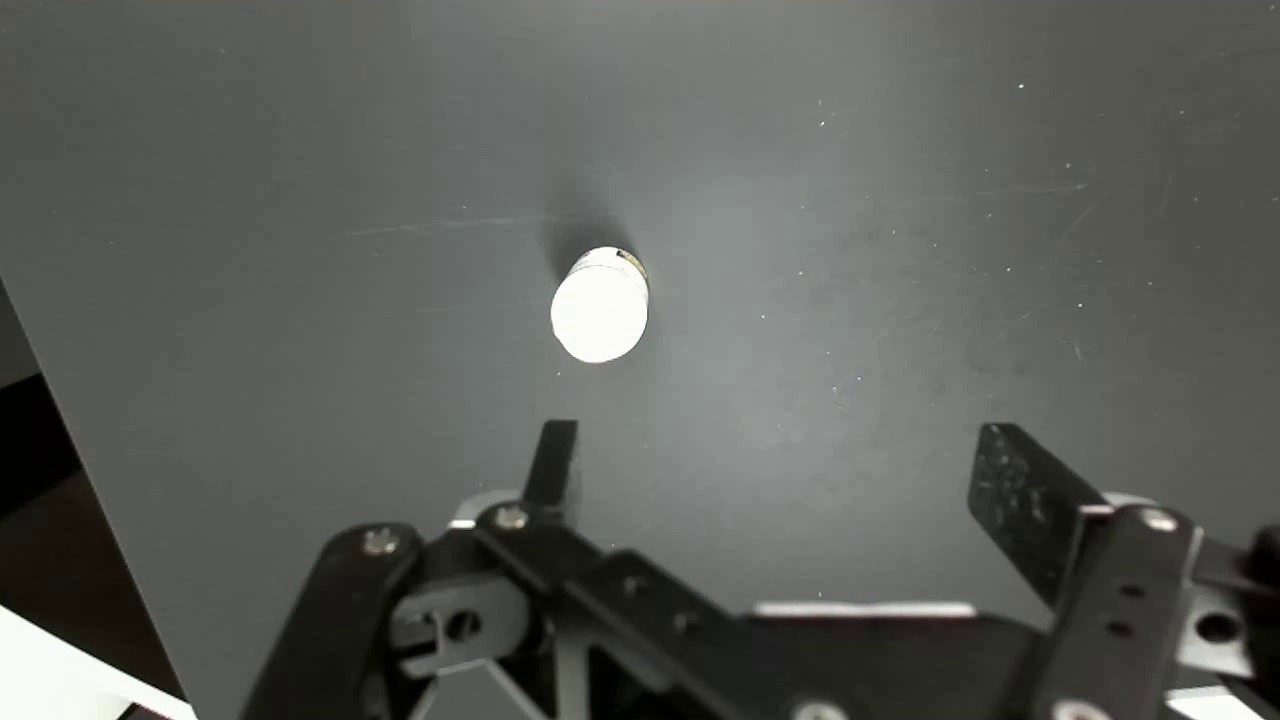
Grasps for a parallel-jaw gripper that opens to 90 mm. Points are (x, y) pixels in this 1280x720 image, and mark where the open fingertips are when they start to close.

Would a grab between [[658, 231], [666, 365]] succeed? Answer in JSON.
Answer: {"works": false, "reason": "slips"}

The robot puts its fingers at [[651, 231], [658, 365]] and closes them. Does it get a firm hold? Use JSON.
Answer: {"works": false, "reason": "slips"}

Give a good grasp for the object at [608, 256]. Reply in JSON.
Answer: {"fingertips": [[542, 287], [661, 324]]}

